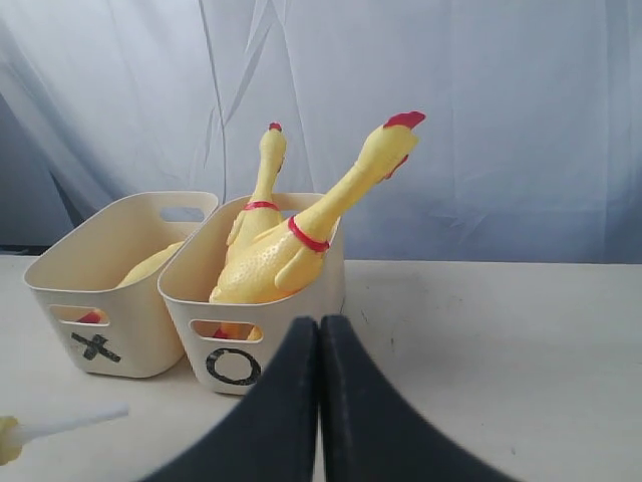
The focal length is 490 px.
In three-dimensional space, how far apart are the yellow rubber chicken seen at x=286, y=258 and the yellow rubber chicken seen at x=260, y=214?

16.7 cm.

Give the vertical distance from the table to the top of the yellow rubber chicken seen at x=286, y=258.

28.9 cm.

